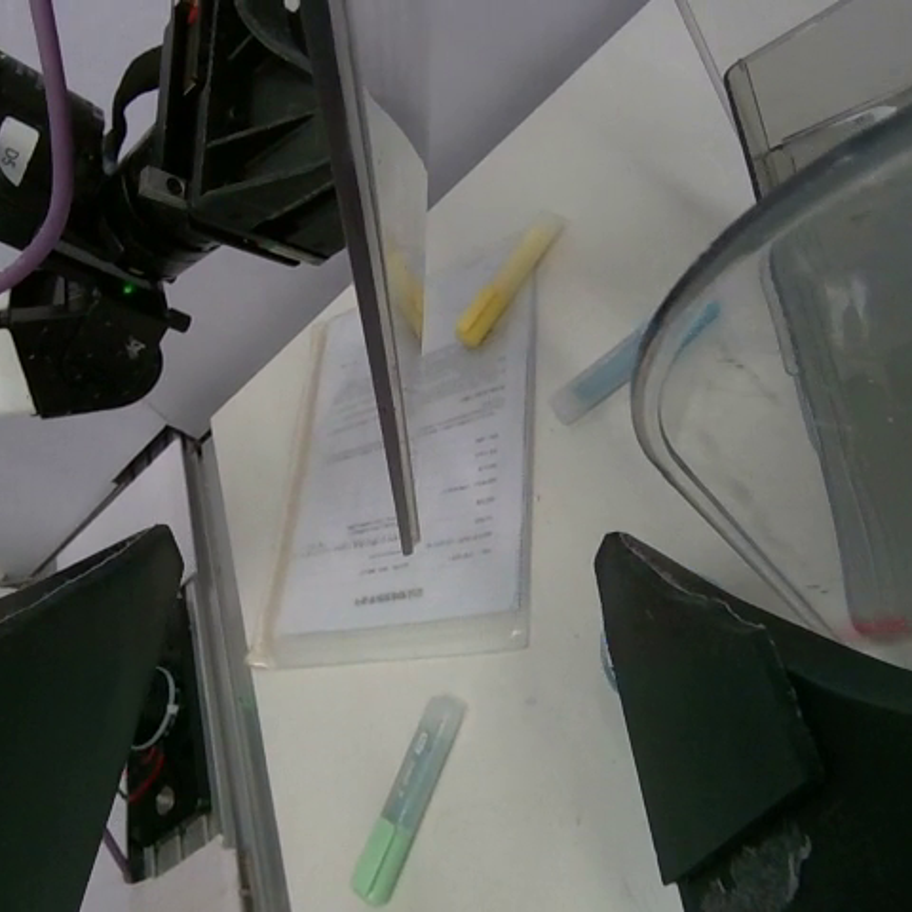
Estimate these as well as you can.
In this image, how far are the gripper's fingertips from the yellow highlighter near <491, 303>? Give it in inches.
17.3 inches
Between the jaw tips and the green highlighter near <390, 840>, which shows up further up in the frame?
the jaw tips
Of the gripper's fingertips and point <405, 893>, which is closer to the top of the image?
the gripper's fingertips
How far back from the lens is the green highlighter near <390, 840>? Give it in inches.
16.5 inches
